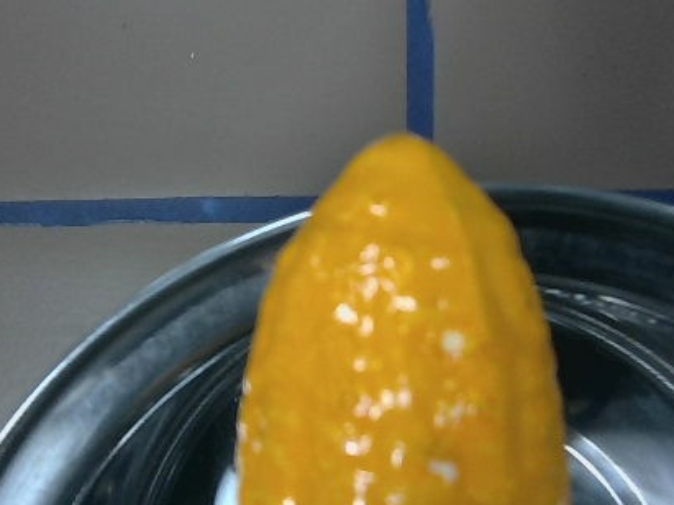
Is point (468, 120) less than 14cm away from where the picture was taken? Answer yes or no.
no
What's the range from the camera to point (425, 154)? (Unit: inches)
Along the camera's viewing axis, point (425, 154) is 5.7in out.
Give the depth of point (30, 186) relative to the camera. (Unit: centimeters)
The depth of point (30, 186) is 28.7cm.
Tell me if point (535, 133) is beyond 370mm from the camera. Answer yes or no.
no
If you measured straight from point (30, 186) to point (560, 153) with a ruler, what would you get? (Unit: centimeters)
A string stretched from point (30, 186) to point (560, 153) would measure 19.9cm.
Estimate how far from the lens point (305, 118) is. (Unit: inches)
In this image, the depth of point (305, 118) is roughly 11.1in.
